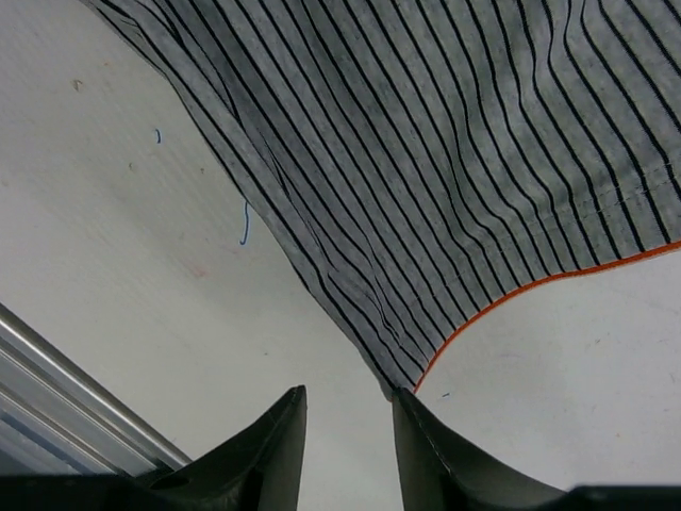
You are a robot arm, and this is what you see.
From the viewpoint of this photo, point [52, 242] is 0.199 m away.
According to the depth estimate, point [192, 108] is 0.149 m from the camera.
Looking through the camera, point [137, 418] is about 0.294 m away.
